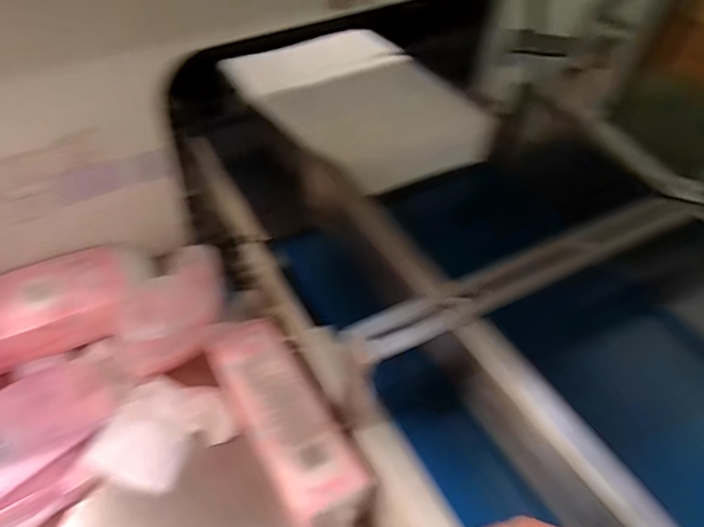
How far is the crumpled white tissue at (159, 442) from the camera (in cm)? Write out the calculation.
Edge pixels: (106, 480), (217, 387)
Real size ≈ 20.2 cm
Size in the image = √((217 - 106)² + (480 - 387)²) = 145 px
Focal length ≈ 500 px
Distance from the camera = focal length × real size / size in the image = 500 × 20.2 / 145 = 69.7 cm
